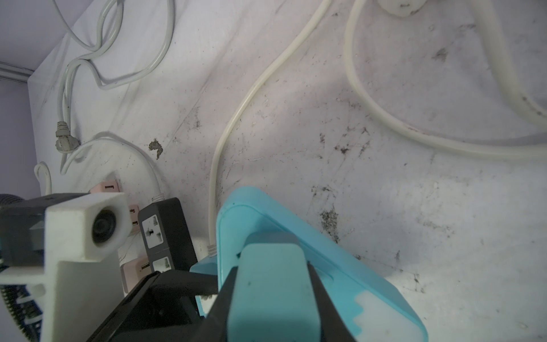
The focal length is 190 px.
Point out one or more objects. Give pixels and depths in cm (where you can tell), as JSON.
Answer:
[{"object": "black power strip", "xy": [165, 225], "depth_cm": 23.5}, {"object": "white cable", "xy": [232, 121]}]

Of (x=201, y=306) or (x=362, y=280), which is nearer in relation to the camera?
(x=362, y=280)

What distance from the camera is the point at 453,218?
134mm

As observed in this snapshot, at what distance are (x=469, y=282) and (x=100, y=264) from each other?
0.795 ft

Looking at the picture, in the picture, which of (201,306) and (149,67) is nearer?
(201,306)

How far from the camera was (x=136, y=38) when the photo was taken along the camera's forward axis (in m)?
0.291

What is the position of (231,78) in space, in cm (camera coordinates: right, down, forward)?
(-4.3, -9.0, 21.5)

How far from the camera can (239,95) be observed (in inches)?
8.29

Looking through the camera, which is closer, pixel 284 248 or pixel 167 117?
pixel 284 248

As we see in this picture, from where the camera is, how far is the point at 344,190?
0.166m

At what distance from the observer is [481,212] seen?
127 millimetres

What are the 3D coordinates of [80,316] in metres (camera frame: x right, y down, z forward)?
(-0.106, 0.079, 0.107)

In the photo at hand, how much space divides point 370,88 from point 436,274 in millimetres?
138

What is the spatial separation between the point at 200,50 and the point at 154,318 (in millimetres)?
250

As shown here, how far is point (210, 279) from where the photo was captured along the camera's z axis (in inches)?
5.52

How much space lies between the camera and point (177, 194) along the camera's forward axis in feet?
0.865

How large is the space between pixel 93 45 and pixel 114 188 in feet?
0.815

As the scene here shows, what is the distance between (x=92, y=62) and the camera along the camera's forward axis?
14.04 inches
